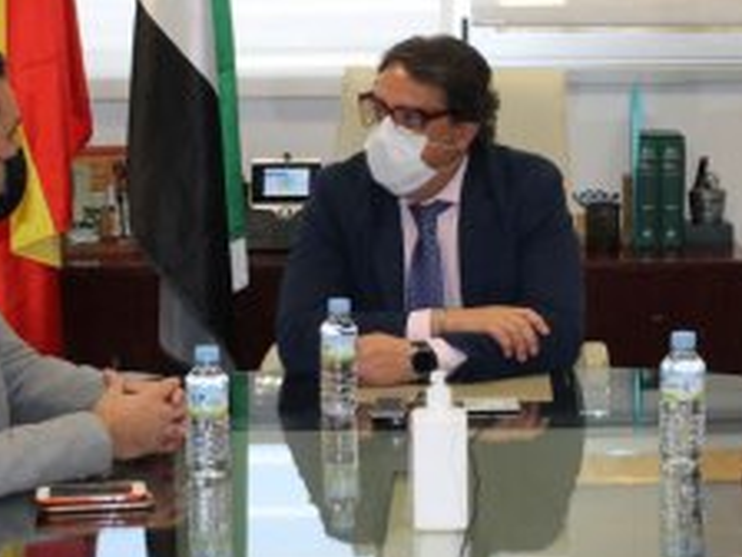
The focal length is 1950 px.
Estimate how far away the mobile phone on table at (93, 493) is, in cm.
263.9
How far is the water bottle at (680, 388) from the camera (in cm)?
281.8
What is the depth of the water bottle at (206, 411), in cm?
277.9
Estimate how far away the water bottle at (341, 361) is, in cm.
316.6
